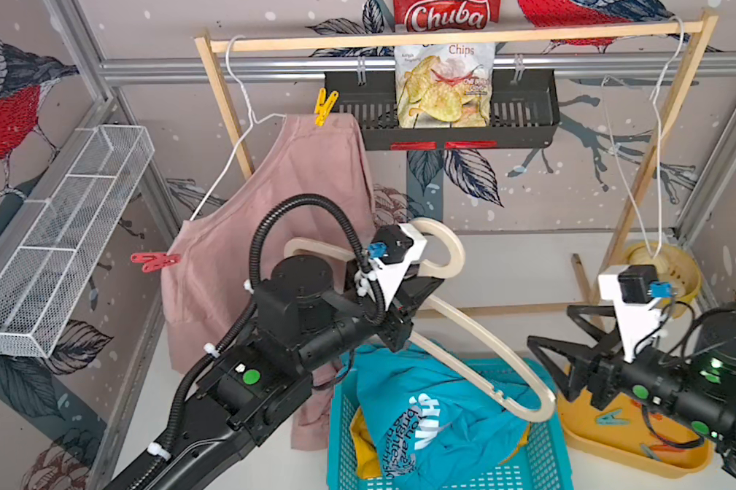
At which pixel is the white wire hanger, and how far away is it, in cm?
(605, 82), 102.1 cm
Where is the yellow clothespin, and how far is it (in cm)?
(324, 103), 78.2 cm
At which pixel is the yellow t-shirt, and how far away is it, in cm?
(365, 437), 86.2 cm
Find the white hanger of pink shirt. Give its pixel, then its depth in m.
(255, 118), 0.683 m
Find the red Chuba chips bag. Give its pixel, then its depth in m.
(438, 87), 0.871 m
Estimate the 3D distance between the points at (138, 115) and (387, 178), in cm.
51.0
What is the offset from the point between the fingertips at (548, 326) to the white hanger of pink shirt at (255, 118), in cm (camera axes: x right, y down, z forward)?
-36.0, -26.2, 6.4
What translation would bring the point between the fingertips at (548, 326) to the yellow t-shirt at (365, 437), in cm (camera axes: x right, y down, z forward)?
-23.2, 20.3, 24.3
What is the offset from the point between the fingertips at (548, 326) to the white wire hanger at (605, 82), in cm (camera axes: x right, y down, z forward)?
21.7, -43.3, 40.2
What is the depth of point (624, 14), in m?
0.916
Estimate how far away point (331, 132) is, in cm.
81.7
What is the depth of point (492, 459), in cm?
83.3
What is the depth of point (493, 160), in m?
1.163
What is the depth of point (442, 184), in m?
1.205
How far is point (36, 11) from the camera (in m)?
0.839
